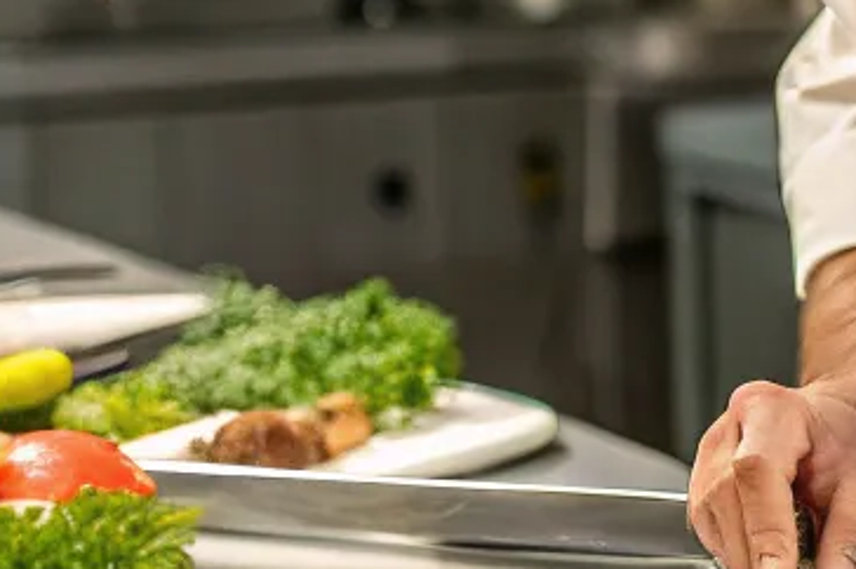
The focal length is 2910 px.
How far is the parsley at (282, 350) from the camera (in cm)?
192.8
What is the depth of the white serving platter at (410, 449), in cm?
187.5
